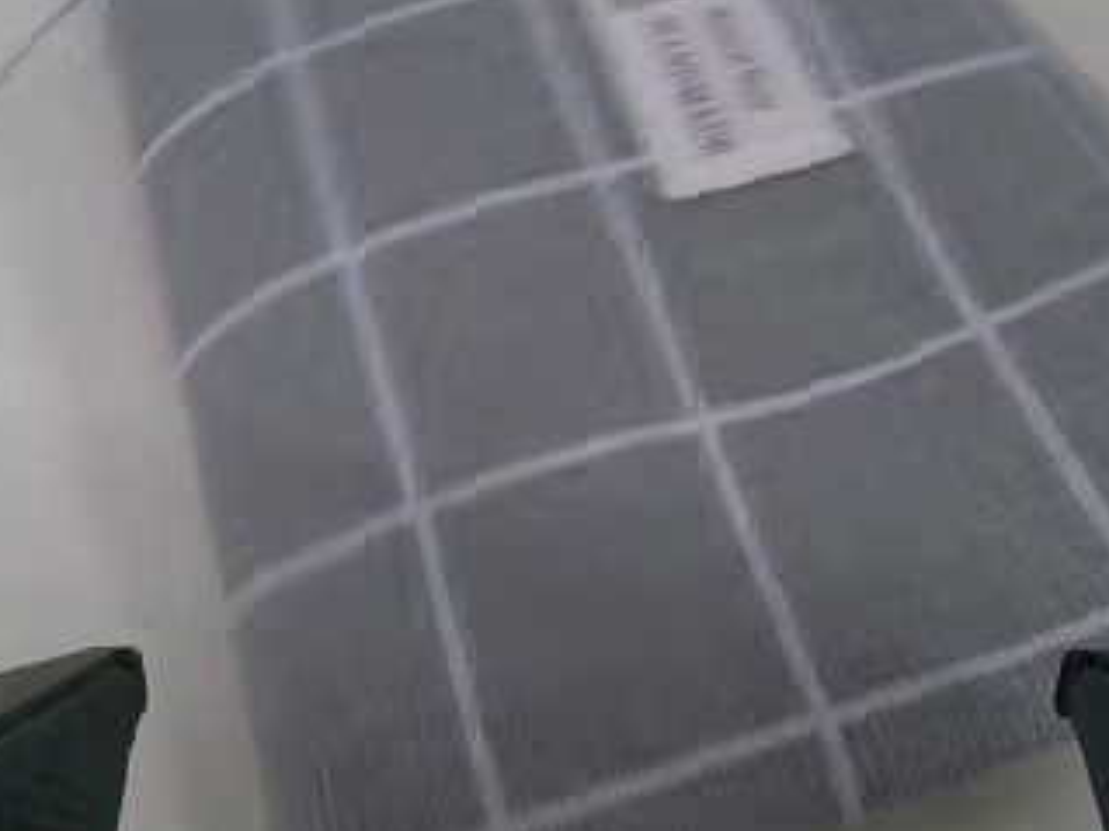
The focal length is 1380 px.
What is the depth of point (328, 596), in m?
0.153
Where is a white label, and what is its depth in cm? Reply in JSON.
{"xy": [721, 95], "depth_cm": 17.4}
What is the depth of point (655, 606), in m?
0.141
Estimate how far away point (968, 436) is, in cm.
14.3
